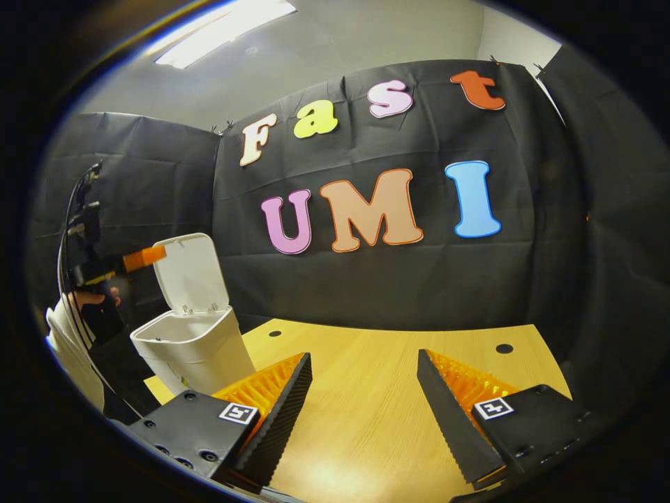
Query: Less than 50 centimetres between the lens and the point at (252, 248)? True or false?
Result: False.
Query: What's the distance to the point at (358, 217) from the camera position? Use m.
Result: 0.855 metres.
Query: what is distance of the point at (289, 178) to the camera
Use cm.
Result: 100.6 centimetres.
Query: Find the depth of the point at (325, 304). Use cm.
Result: 97.2 centimetres.
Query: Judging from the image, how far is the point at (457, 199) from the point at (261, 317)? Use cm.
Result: 114.3 centimetres.
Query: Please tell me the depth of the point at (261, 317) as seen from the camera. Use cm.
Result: 118.3 centimetres.
